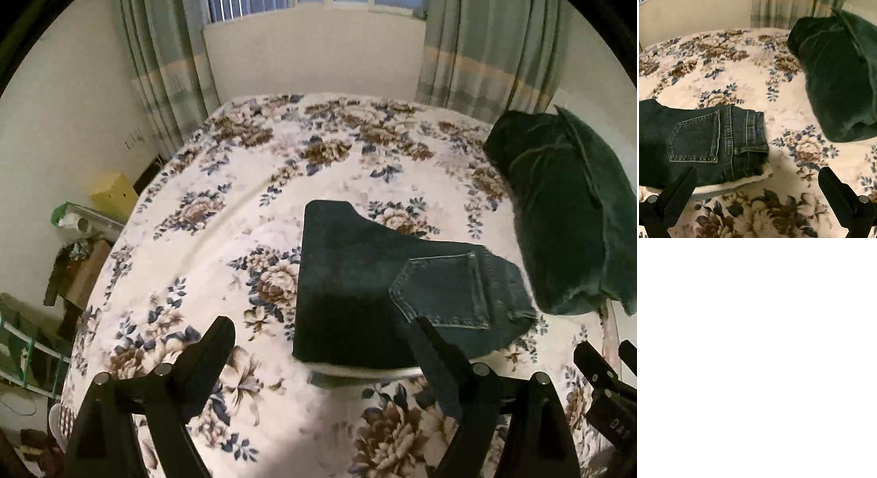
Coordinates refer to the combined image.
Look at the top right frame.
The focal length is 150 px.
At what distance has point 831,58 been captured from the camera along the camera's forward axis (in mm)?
444

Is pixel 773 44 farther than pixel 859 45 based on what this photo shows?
Yes

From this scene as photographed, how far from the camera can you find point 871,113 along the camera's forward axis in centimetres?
31.7

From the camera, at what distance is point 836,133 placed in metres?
0.430

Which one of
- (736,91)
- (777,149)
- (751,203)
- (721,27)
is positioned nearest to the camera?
(751,203)

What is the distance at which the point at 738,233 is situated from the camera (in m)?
0.279

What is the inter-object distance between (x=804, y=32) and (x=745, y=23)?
78.4 centimetres

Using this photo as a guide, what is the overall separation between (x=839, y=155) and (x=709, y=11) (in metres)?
1.383

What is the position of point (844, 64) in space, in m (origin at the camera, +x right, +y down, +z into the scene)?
(0.291, -0.187, 0.399)

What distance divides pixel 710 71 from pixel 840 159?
641mm

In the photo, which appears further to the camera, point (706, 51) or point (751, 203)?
point (706, 51)

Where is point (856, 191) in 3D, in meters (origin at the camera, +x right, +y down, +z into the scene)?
(0.320, 0.232, 0.344)

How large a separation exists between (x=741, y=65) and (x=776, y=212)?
612 millimetres

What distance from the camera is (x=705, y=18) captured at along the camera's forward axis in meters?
1.004

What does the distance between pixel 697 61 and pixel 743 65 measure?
0.829 feet

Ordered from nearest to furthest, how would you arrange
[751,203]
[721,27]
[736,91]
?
1. [751,203]
2. [736,91]
3. [721,27]

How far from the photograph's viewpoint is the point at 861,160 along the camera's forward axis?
41.1 cm

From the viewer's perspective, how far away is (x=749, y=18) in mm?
1087

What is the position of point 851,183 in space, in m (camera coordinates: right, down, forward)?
(0.304, 0.204, 0.363)

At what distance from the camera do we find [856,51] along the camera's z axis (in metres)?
0.386

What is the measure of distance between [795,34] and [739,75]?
0.395 meters

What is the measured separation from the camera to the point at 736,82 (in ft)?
1.909

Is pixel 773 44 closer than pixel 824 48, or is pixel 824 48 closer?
pixel 824 48
